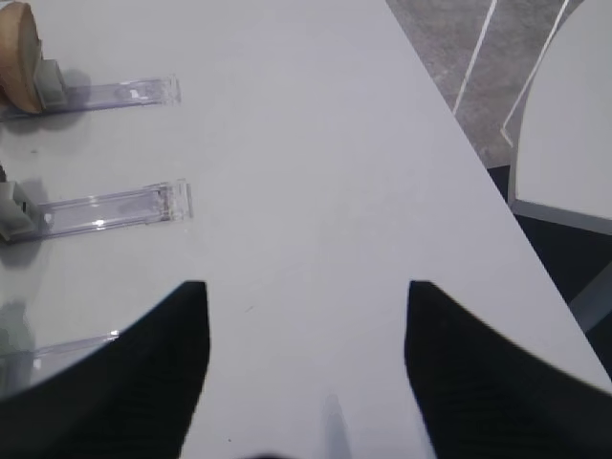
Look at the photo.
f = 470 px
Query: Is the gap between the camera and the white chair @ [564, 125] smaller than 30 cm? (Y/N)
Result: N.
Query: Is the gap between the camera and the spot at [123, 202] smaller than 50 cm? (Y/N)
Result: Y.
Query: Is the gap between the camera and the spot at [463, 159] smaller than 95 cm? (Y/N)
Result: Y.
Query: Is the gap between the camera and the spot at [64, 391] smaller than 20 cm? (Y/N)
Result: Y.
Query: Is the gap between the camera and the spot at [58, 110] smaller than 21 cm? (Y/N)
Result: N.
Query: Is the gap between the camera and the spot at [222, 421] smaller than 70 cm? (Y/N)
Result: Y.
